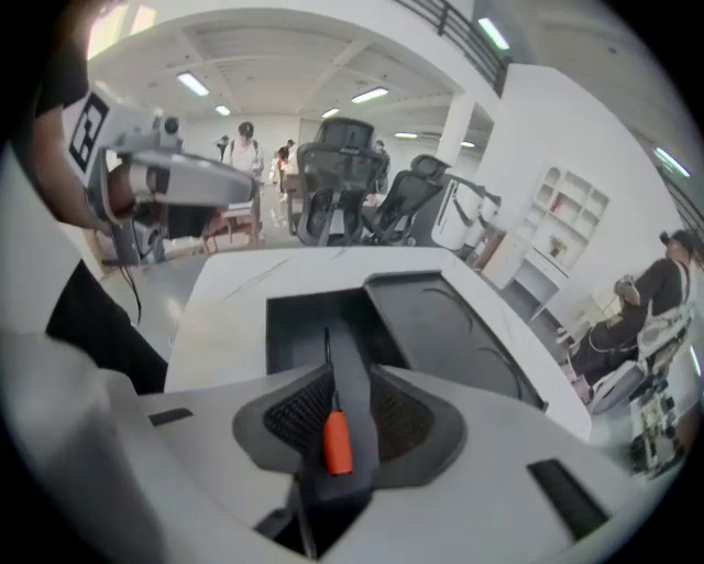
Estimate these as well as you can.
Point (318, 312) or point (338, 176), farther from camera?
point (338, 176)
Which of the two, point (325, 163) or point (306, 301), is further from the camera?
point (325, 163)
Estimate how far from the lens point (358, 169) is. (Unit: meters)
0.867
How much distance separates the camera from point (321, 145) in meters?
0.699
